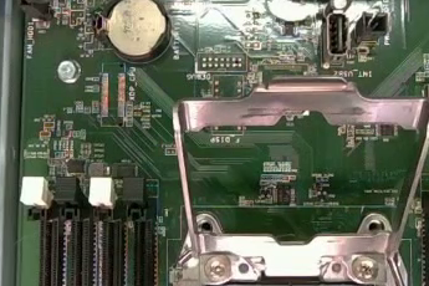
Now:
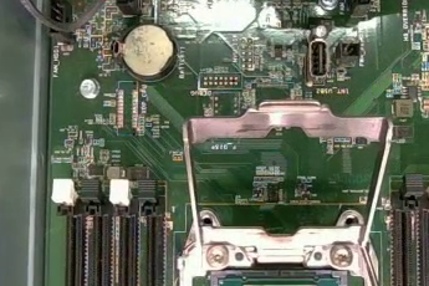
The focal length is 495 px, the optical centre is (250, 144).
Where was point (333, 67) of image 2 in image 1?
[354, 46]
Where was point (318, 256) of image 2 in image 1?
[337, 268]
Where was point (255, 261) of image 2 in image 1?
[262, 274]
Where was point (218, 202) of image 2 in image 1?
[218, 204]
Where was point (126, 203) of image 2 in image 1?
[109, 205]
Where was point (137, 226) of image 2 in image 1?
[123, 233]
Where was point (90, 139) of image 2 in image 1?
[69, 131]
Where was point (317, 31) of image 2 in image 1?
[336, 2]
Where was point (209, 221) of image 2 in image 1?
[208, 227]
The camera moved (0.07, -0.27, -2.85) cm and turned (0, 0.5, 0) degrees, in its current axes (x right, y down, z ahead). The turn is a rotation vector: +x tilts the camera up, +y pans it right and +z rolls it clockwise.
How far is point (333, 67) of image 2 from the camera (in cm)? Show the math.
Match in image 1: (354, 46)
Lens distortion: small
With the camera's turn undone = (354, 46) rotated by (0, -0.5, 0) degrees = (349, 46)
Parallax in y = 46 - 67 = -21 px
Pixels from centre = 46 - 144 = -98 px
Depth = (focal length × move down - pixels from centre × move ahead) / parallax = (495 × (-0.27) - (-98) × (-2.85)) / (-21) = (-133.65 - 279.3) / (-21) = -412.95 / (-21) = 19.7 cm
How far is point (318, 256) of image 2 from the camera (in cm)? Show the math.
Match in image 1: (337, 268)
Lens distortion: small
With the camera's turn undone = (337, 268) rotated by (0, -0.5, 0) degrees = (333, 268)
Parallax in x = 333 - 318 = 15 px
Pixels from centre = 333 - 250 = 83 px
Depth = (focal length × move right - pixels from centre × move ahead) / parallax = (495 × 0.07 - 83 × (-2.85)) / 15 = (34.65 - (-236.55)) / 15 = 271.2 / 15 = 18.1 cm
